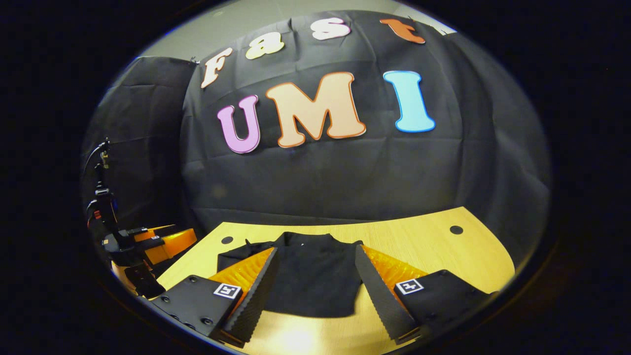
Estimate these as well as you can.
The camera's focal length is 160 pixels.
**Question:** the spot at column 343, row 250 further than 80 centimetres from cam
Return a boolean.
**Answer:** False

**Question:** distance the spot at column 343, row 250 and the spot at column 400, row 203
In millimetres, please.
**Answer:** Straight line: 347 millimetres.

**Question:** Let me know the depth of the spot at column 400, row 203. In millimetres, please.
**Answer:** Maybe 595 millimetres.

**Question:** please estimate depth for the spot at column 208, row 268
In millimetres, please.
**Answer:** 368 millimetres from the camera.

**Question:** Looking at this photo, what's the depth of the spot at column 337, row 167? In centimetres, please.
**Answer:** I'd estimate 63.4 centimetres.

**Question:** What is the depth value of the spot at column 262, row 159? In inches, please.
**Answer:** Roughly 28.0 inches from the viewpoint.

